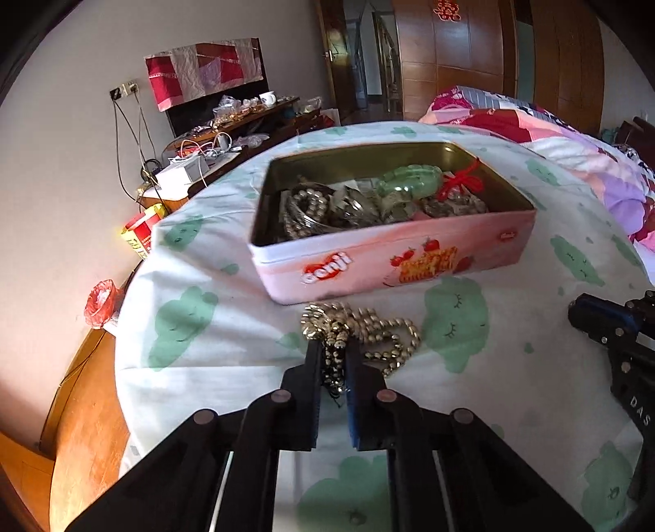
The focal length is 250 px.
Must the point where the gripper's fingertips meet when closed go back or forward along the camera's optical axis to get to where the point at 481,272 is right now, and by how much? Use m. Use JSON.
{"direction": "forward", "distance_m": 0.021}

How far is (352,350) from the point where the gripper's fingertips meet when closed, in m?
0.022

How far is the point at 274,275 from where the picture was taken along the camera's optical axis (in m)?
0.139

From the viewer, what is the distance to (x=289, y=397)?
7.5cm

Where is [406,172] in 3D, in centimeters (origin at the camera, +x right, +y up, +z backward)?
(7.3, 10.6, -21.8)

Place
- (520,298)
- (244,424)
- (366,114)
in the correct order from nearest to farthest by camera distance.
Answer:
(244,424)
(520,298)
(366,114)

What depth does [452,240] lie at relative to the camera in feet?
0.438

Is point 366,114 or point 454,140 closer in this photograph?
point 454,140

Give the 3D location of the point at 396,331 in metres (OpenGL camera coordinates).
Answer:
(0.035, -0.026, -0.129)

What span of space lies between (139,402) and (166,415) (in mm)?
28

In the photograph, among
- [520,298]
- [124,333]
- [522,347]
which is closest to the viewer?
[522,347]

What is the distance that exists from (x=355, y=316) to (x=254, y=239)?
0.234 feet

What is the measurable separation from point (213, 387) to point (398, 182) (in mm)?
206

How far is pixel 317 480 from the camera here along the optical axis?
79 millimetres

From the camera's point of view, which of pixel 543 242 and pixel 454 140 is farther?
pixel 454 140

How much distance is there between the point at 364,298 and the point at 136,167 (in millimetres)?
1411

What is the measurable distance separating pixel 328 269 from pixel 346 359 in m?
0.053

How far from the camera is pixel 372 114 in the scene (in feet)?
10.196

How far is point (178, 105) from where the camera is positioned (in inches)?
35.04

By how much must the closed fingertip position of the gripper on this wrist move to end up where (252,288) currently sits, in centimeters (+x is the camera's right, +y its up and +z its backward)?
(-5.2, 3.0, -3.3)

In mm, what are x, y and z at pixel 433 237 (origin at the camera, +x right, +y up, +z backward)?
(58, 25, -131)

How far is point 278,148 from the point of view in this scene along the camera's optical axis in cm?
35.2

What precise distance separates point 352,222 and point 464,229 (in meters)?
0.085

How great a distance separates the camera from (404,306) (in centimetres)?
14.3

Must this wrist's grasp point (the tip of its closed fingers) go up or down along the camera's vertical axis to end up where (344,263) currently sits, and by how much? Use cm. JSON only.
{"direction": "up", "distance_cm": 4.5}

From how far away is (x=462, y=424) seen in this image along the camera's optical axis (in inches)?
2.39

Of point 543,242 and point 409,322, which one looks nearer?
point 409,322
